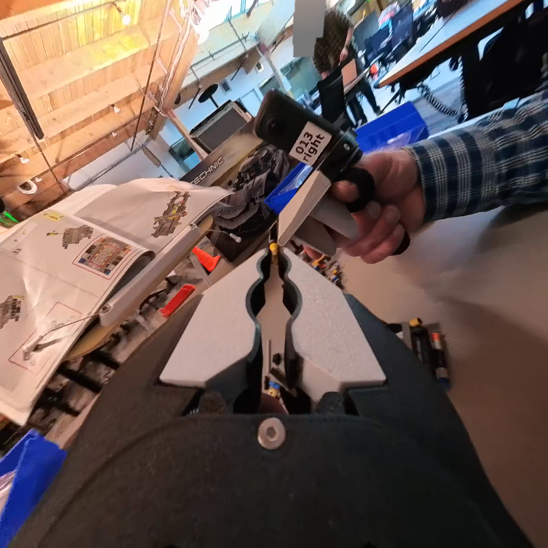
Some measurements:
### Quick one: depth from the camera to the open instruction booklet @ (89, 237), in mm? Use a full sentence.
Relative to the camera, the open instruction booklet @ (89, 237) sits at a depth of 352 millimetres.

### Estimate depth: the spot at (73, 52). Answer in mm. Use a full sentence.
Seen from the camera, the spot at (73, 52) lies at a depth of 3474 millimetres.

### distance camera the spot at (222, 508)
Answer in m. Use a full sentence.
The distance from the camera to the spot at (222, 508) is 0.040 metres.

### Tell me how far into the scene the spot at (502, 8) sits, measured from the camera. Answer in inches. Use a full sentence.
Looking through the camera, the spot at (502, 8) is about 36.5 inches away.

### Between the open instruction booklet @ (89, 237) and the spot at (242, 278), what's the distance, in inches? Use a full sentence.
The distance separating the open instruction booklet @ (89, 237) and the spot at (242, 278) is roughly 14.5 inches.

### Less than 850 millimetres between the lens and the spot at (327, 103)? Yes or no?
no

